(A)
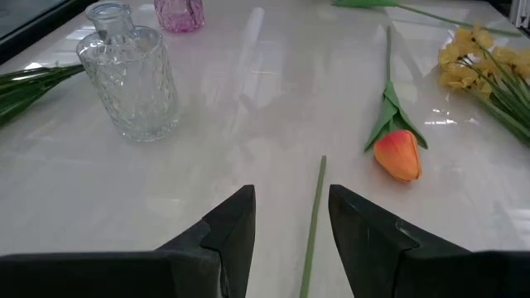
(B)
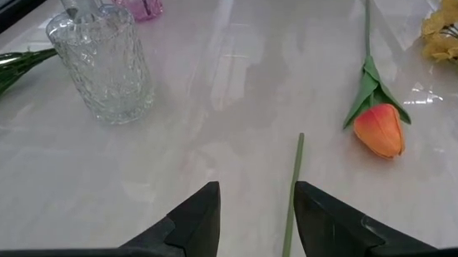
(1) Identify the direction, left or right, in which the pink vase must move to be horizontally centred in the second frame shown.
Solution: right
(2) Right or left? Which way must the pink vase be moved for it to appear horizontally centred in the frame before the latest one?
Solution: right
